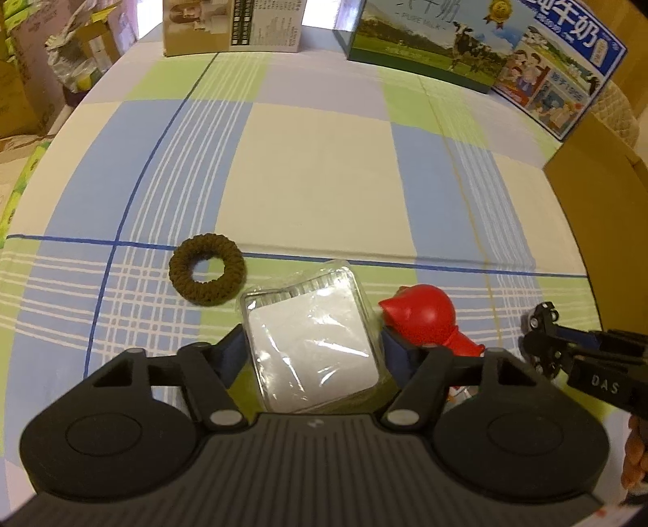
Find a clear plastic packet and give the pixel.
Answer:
(308, 324)

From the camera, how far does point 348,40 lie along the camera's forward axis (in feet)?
1.116

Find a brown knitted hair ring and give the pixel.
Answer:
(207,269)

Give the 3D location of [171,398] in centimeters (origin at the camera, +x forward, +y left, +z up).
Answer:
(14.0, 8.0, -7.8)

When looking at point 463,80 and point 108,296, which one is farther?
point 463,80

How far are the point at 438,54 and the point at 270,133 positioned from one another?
31.2cm

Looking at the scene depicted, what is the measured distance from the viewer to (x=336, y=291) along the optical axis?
0.466 feet

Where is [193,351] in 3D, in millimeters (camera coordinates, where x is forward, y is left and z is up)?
(92, 41, -31)

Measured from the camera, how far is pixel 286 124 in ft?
0.863

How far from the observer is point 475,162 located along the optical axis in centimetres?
30.1

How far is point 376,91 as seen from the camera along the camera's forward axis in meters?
0.326

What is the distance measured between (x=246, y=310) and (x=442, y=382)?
0.097 meters

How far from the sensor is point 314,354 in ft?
0.437

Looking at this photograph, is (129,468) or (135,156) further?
(135,156)

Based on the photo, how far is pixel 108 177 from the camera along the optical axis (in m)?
0.200

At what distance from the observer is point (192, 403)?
0.216ft

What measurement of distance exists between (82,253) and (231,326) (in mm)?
124

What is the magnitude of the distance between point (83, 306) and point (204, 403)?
153mm

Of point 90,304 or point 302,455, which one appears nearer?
point 302,455

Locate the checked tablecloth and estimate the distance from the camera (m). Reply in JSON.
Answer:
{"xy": [316, 182], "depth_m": 0.235}
